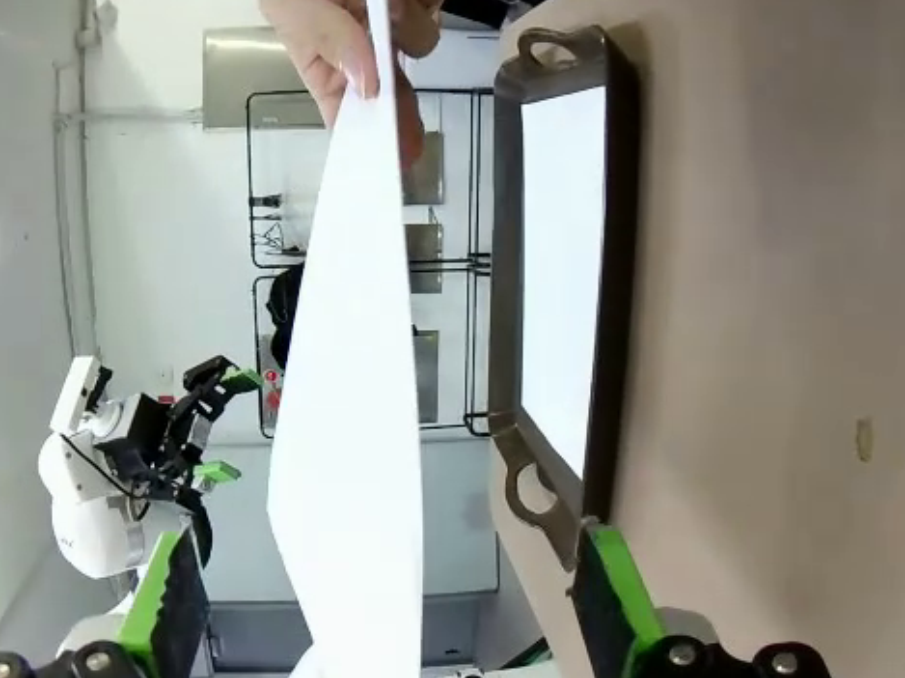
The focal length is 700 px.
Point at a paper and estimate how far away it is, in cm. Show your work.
Location: (562, 130)
Endpoints: (563, 97), (563, 456)
Apparent size = 456 - 97 = 359 px
Real size ~ 29.8 cm
Depth = focal length * real size / apparent size = 700 * 29.8 / 359 = 58.1 cm
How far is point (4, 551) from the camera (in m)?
2.88
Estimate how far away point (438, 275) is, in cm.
443.6
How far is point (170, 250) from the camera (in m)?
4.26
